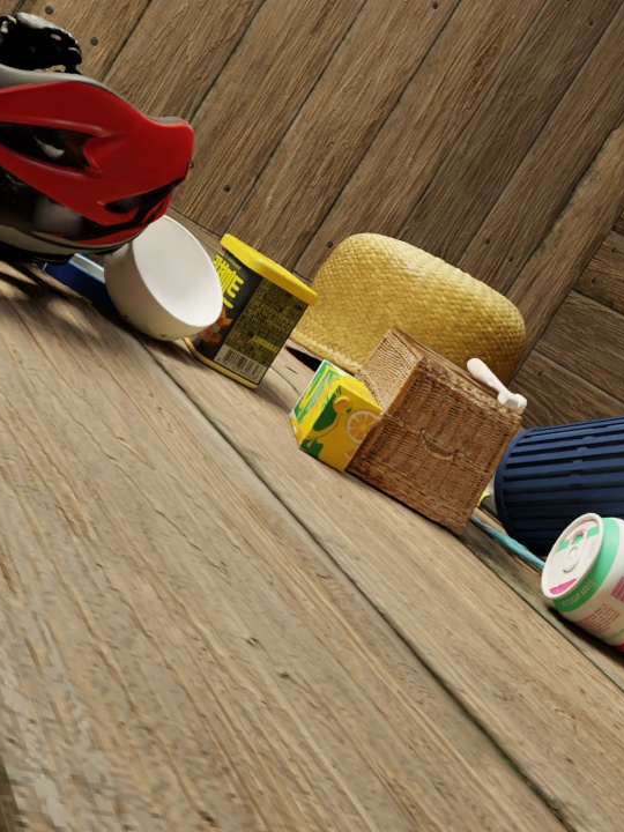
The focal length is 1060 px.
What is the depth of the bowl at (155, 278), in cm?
87.7
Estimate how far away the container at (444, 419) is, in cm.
93.6
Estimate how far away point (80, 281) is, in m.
0.896
